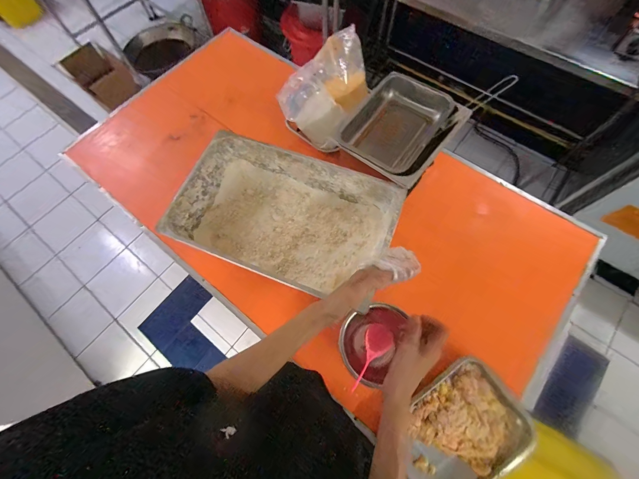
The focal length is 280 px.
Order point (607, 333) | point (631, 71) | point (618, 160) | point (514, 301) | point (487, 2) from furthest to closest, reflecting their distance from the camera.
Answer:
point (607, 333), point (487, 2), point (618, 160), point (631, 71), point (514, 301)

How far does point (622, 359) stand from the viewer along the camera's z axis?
1475 mm

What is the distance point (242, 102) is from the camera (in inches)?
42.64

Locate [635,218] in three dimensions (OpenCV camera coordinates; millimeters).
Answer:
(1329, -87, 1158)

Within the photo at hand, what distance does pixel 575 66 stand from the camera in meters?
1.165

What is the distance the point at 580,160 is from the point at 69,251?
2819 mm

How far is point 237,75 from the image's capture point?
1022 mm

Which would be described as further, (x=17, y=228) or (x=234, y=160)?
(x=17, y=228)

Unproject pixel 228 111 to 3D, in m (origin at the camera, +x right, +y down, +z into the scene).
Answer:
(-0.351, -0.493, 1.062)

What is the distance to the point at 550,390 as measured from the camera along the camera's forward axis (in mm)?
1515

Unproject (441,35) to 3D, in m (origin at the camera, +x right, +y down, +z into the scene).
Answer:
(0.652, -1.088, 1.466)

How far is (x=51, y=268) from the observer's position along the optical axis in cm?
166.6

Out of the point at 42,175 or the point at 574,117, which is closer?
the point at 574,117

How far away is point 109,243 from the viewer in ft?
5.602

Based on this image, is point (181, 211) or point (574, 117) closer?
point (181, 211)

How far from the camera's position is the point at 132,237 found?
5.554 feet

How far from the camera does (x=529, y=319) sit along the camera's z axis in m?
0.693

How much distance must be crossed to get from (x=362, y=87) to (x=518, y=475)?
127.6 cm

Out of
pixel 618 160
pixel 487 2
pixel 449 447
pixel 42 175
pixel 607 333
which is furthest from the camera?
pixel 42 175

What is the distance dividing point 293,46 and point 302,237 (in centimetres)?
175.1

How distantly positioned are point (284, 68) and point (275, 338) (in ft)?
3.548

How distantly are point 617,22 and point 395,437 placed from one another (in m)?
1.818

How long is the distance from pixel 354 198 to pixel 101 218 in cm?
180.7
